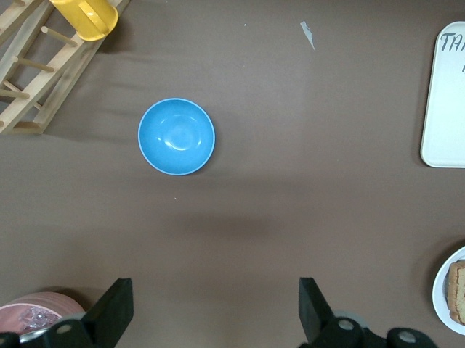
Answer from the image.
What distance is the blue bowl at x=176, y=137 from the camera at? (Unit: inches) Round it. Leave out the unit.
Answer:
21
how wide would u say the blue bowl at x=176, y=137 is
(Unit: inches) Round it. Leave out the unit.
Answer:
5
